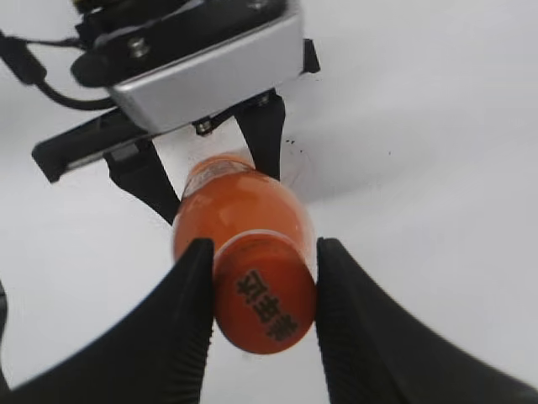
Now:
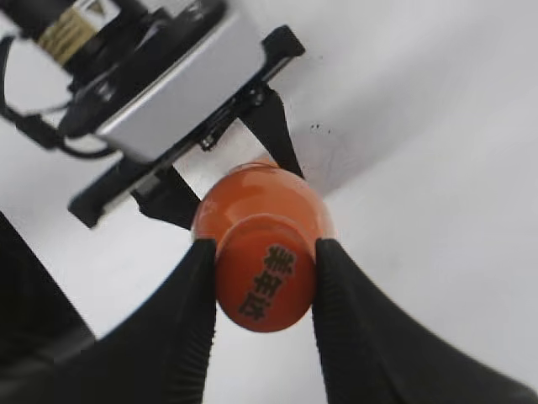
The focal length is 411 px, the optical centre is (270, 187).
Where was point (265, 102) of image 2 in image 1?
[268, 106]
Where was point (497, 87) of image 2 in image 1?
[461, 157]
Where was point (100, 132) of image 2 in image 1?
[118, 89]
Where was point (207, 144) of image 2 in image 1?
[203, 129]
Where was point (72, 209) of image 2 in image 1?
[36, 157]
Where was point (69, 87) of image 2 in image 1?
[76, 27]
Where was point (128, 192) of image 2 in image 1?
[101, 153]
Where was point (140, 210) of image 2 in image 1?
[111, 177]
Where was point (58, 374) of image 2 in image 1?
on the gripper
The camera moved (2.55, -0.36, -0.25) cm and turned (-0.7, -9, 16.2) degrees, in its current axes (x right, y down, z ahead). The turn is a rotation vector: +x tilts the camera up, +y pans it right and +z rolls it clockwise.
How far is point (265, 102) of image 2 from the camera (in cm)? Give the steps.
In image 1: (268, 106)
Lens distortion: small
Corrected for the turn = (268, 106) rotated by (0.7, 9, -16.2) degrees = (309, 95)
Parallax in x = 309 - 265 = 44 px
Pixels from centre = 309 - 270 = 39 px
Depth = (focal length * move right - pixels from centre * move ahead) / parallax = (411 * 2.55 - 39 * (-0.25)) / 44 = (1048.05 - (-9.75)) / 44 = 1057.8 / 44 = 24.0 cm
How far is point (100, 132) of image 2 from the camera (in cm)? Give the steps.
In image 1: (118, 89)
Lens distortion: small
Corrected for the turn = (118, 89) rotated by (0.7, 9, -16.2) degrees = (166, 124)
Parallax in x = 166 - 100 = 66 px
Pixels from centre = 166 - 270 = -104 px
Depth = (focal length * move right - pixels from centre * move ahead) / parallax = (411 * 2.55 - (-104) * (-0.25)) / 66 = (1048.05 - 26) / 66 = 1022.05 / 66 = 15.5 cm
